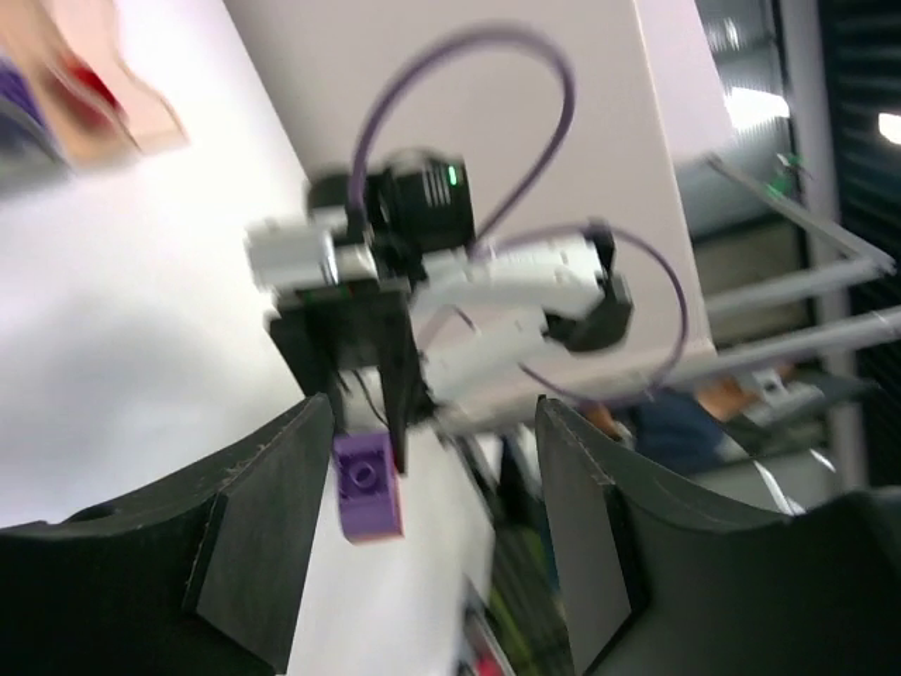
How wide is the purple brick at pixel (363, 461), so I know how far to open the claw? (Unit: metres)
Approx. 0.035 metres

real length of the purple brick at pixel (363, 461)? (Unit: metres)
Approx. 0.062 metres

